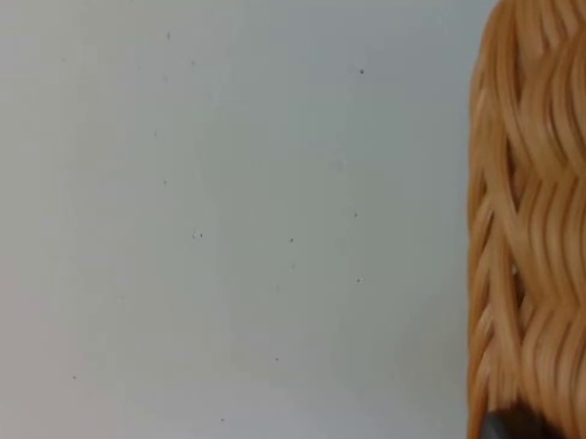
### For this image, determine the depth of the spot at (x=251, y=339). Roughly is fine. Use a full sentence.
The camera's distance to the spot at (x=251, y=339) comes out to 249 mm.

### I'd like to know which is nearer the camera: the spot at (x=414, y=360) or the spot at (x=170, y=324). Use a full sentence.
Measured from the camera, the closer of the spot at (x=414, y=360) and the spot at (x=170, y=324) is the spot at (x=170, y=324).

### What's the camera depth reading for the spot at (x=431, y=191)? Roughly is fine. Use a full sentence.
The spot at (x=431, y=191) sits 282 mm from the camera.

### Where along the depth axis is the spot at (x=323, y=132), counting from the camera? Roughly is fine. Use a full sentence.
Looking through the camera, the spot at (x=323, y=132) is about 263 mm away.

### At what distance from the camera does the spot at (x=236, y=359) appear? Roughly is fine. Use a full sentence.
The image puts the spot at (x=236, y=359) at a depth of 247 mm.

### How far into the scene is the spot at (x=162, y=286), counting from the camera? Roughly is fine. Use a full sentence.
The camera's distance to the spot at (x=162, y=286) comes out to 236 mm.

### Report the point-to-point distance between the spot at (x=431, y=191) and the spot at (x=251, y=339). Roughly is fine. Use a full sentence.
Taking depth into account, the spot at (x=431, y=191) and the spot at (x=251, y=339) are 91 mm apart.

